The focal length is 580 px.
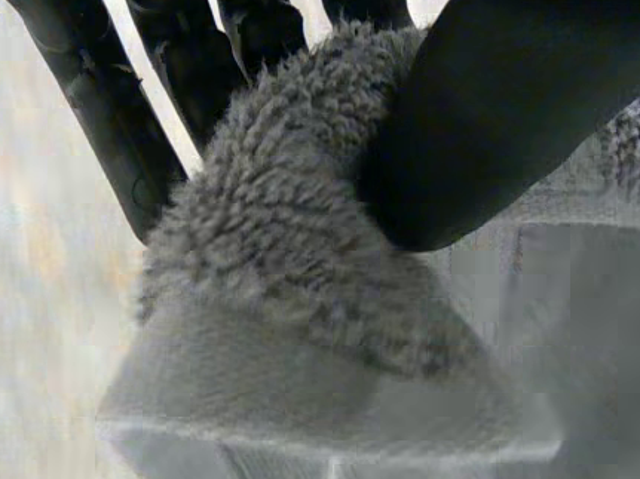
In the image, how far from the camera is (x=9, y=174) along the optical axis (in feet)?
1.712

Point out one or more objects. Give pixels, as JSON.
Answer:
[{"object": "grey towel", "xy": [287, 243]}]

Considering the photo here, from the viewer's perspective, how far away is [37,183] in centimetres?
52.4

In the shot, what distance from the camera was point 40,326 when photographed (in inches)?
20.05

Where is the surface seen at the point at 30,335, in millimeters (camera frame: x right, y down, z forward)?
(-249, 83, 507)

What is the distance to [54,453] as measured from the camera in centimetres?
49.7

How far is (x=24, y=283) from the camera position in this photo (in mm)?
512

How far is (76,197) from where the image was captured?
527 millimetres

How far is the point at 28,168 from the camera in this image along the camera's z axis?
1.723ft

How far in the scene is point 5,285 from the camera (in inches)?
20.07
